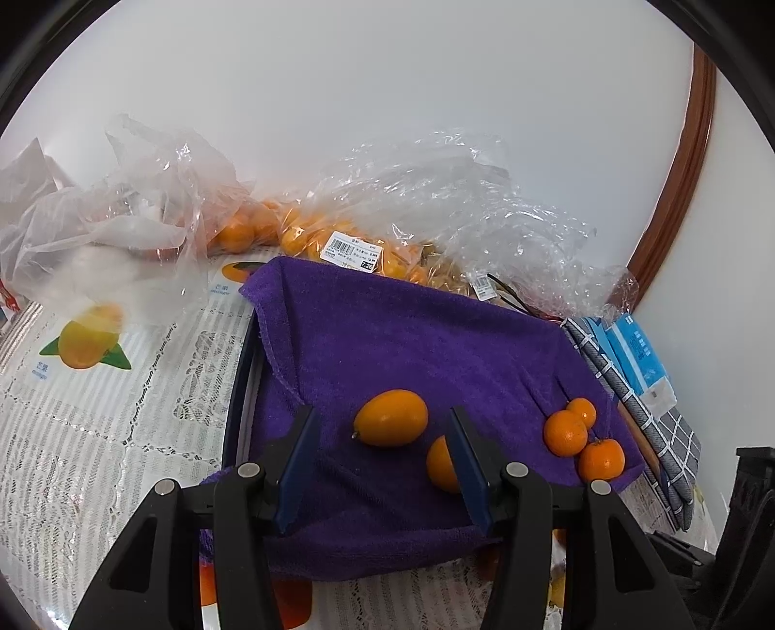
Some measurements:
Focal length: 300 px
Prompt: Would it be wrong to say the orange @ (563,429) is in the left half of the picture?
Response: yes

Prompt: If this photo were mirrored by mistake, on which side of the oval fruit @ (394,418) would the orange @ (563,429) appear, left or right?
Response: left

